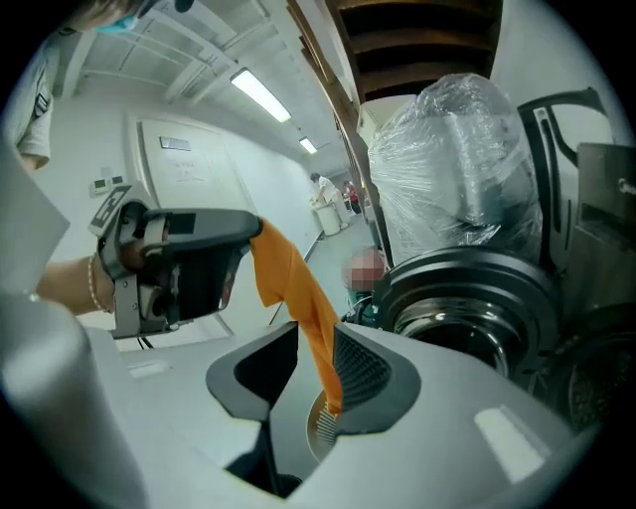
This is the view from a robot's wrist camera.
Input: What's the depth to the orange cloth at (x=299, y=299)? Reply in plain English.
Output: 132 millimetres.
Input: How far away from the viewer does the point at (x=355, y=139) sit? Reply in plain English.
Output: I'd say 1022 millimetres.
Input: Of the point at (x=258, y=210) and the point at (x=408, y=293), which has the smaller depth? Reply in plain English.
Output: It looks like the point at (x=408, y=293) is nearer.
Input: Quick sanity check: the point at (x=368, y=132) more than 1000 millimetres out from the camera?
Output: No.
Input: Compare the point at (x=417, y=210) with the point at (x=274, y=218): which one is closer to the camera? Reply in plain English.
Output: The closer one is the point at (x=417, y=210).
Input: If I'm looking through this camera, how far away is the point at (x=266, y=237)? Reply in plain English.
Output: The point at (x=266, y=237) sits about 135 millimetres away.
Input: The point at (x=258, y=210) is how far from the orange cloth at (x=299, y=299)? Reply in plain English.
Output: roughly 1799 millimetres
